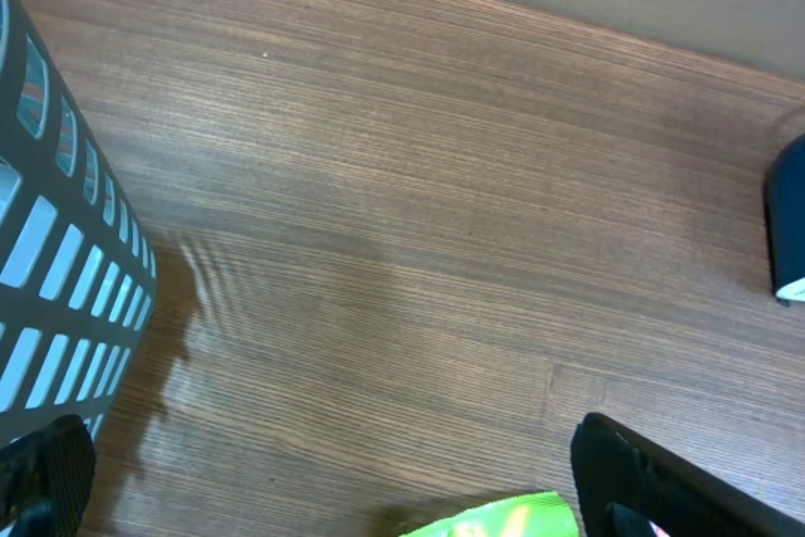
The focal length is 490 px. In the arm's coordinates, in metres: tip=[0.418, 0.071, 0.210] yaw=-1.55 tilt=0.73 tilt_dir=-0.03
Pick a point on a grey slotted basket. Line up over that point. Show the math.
Grey slotted basket: at (54, 321)
Spot straight below the gripper: (315, 415)
Gap right in the image ≈ -0.098 m
Gap up in the image ≈ 0.035 m
Image right, in the arm's axes = (cos(yaw), sin(yaw)) = (cos(-1.55), sin(-1.55)) = (0.021, -1.000)
Image up, in the arm's axes = (-sin(yaw), cos(yaw)) = (1.000, 0.021)
Move = gap right · image right + gap up · image up = -0.098 · (0.021, -1.000) + 0.035 · (1.000, 0.021) = (0.033, 0.099) m
New position = tip + move = (0.418, 0.071) + (0.033, 0.099) = (0.451, 0.170) m
Length of the move = √(0.033² + 0.099²) = 0.104 m
Lined up already (within 0.02 m)? 0.104 ≥ 0.02, so no
